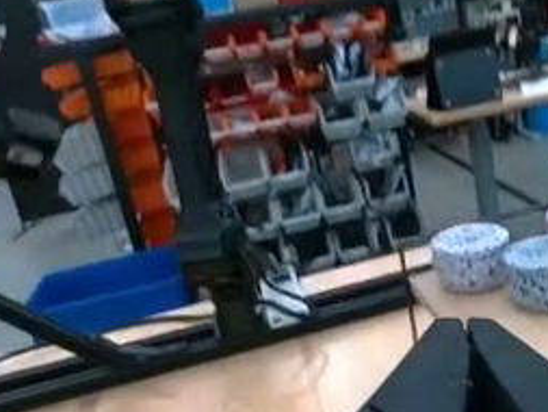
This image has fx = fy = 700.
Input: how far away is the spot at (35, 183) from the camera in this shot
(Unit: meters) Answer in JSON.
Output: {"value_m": 0.505}
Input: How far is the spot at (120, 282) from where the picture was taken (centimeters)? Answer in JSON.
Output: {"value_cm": 271.8}
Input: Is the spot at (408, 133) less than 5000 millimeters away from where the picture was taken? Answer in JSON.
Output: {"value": true}
